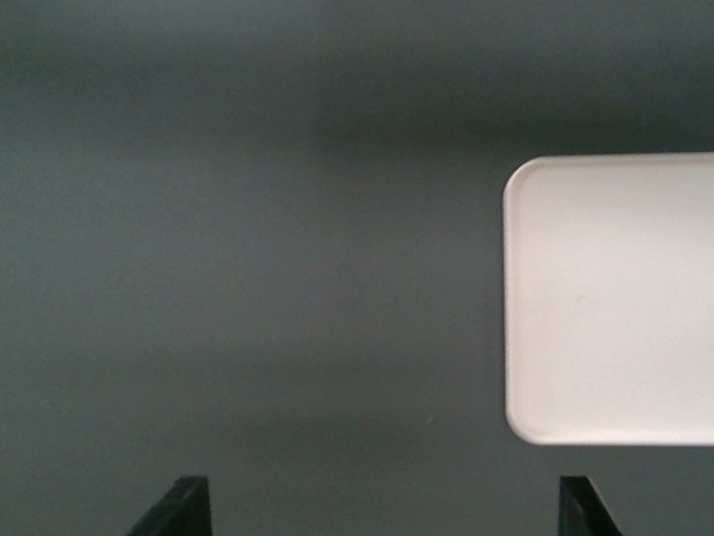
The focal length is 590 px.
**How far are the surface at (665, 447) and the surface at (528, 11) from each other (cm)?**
42.6 centimeters

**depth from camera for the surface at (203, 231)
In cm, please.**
60.0 centimeters

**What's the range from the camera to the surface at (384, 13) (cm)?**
55.9 centimeters

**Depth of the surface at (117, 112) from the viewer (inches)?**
24.1 inches

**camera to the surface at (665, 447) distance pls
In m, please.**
0.524 meters

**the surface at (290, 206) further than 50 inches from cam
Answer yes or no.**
No

